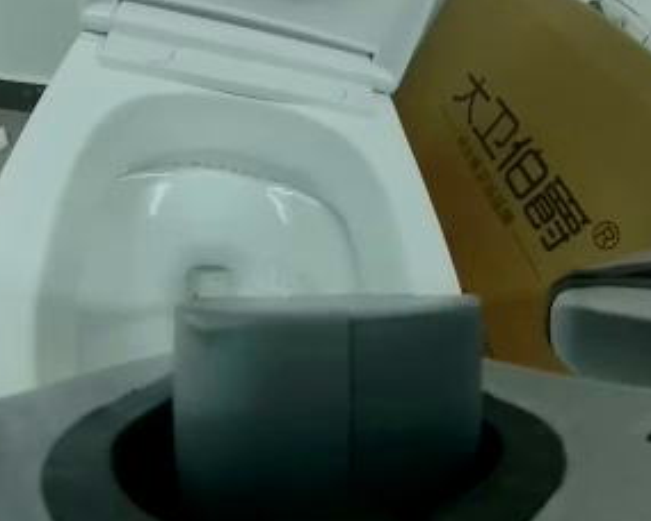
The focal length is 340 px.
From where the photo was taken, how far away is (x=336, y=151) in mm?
353

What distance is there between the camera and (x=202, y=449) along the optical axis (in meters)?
0.064

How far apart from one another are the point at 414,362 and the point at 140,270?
375 millimetres

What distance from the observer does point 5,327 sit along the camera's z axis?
0.142m

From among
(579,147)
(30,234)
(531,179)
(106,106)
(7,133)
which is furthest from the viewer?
(7,133)

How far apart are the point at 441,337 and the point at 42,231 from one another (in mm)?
221

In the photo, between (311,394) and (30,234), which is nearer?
(311,394)

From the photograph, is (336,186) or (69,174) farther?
(336,186)

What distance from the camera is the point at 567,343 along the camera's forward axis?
0.091 meters

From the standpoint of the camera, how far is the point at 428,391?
7.2cm

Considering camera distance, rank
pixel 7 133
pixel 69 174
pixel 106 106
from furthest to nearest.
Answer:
pixel 7 133, pixel 106 106, pixel 69 174

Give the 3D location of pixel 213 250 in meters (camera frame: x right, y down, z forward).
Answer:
(-0.152, -0.011, 0.458)

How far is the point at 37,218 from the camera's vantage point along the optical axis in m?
0.174

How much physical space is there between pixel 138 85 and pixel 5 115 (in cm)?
72.1

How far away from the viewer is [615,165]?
34.5 cm

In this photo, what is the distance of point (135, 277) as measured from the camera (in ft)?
1.187

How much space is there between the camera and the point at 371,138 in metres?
0.351

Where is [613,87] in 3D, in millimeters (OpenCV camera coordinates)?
(368, -192, 330)

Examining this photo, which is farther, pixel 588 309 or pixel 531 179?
pixel 531 179

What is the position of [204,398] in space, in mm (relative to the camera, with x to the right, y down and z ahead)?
(-22, 27, 63)

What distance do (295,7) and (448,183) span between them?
0.422 m

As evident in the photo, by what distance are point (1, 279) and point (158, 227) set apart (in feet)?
0.780

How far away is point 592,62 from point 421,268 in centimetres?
38.1
